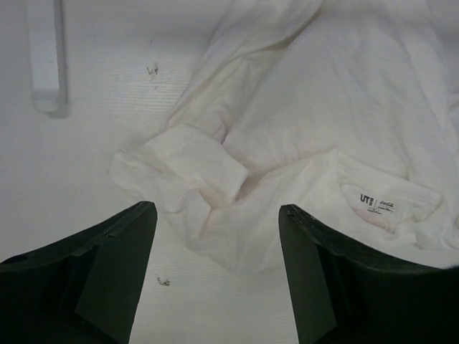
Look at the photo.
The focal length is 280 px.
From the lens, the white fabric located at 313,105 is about 34.7 cm away.
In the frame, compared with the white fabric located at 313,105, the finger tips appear lower.
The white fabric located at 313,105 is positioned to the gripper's right.
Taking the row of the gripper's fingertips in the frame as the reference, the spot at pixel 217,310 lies below it.
